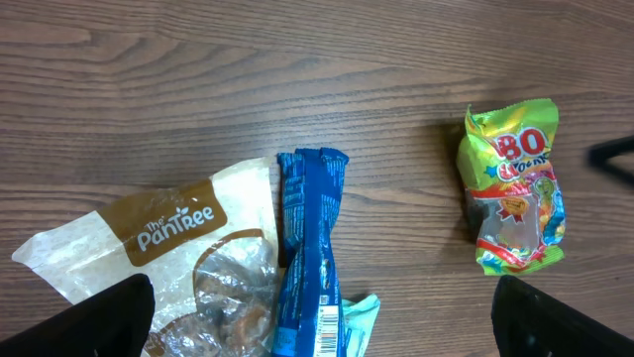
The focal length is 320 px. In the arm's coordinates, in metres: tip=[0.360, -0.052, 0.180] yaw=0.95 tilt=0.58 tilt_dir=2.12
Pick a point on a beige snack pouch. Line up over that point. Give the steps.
Beige snack pouch: at (188, 234)
Going straight down, the gripper lands at: (265, 237)
Gap right in the picture: about -0.055 m
Gap up in the picture: about 0.004 m
Picture right, in the arm's axes = (cos(yaw), sin(yaw)) = (cos(0.95), sin(0.95)) = (0.582, 0.813)
Picture up, in the arm's axes = (-sin(yaw), cos(yaw)) = (-0.813, 0.582)
Move = gap right * picture right + gap up * picture up = -0.055 * (0.582, 0.813) + 0.004 * (-0.813, 0.582) = (-0.035, -0.042) m
Target = tip + move = (0.360, -0.052) + (-0.035, -0.042) = (0.325, -0.094) m
Length of the move = sqrt((-0.035)^2 + (-0.042)^2) = 0.055 m
Lined up to begin with (within 0.02 m)? 0.055 >= 0.02, so no
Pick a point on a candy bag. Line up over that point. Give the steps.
Candy bag: at (516, 212)
Going straight down, the gripper lands at: (265, 237)
Gap right in the picture: about 0.217 m
Gap up in the picture: about 0.021 m
Picture right, in the arm's axes = (cos(yaw), sin(yaw)) = (cos(0.95), sin(0.95)) = (0.582, 0.813)
Picture up, in the arm's axes = (-sin(yaw), cos(yaw)) = (-0.813, 0.582)
Move = gap right * picture right + gap up * picture up = 0.217 * (0.582, 0.813) + 0.021 * (-0.813, 0.582) = (0.109, 0.189) m
Target = tip + move = (0.360, -0.052) + (0.109, 0.189) = (0.469, 0.137) m
Length of the move = sqrt(0.109^2 + 0.189^2) = 0.218 m
Lined up to begin with (within 0.02 m)? 0.218 >= 0.02, so no
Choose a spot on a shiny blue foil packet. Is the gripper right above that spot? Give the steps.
Shiny blue foil packet: at (309, 328)
Going straight down, the gripper lands at: (265, 237)
Gap right in the picture: about 0.029 m
Gap up in the picture: about -0.059 m
Picture right, in the arm's axes = (cos(yaw), sin(yaw)) = (cos(0.95), sin(0.95)) = (0.582, 0.813)
Picture up, in the arm's axes = (-sin(yaw), cos(yaw)) = (-0.813, 0.582)
Move = gap right * picture right + gap up * picture up = 0.029 * (0.582, 0.813) + (-0.059) * (-0.813, 0.582) = (0.065, -0.011) m
Target = tip + move = (0.360, -0.052) + (0.065, -0.011) = (0.425, -0.063) m
Length of the move = sqrt(0.065^2 + (-0.011)^2) = 0.066 m
Lined up (within 0.02 m)? 0.066 >= 0.02, so no
